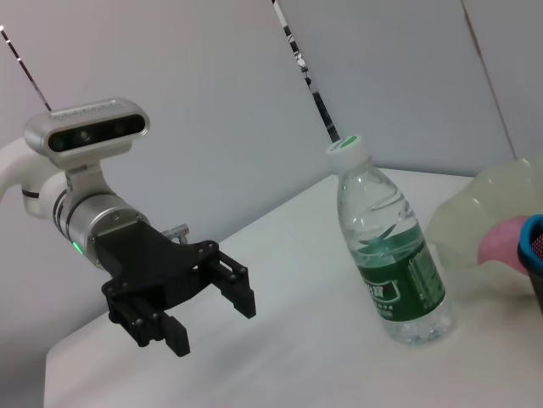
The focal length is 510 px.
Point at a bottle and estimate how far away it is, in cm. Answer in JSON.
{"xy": [393, 254], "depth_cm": 40.0}
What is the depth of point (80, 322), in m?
0.855
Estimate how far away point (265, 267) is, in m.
0.724
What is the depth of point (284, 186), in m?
0.968
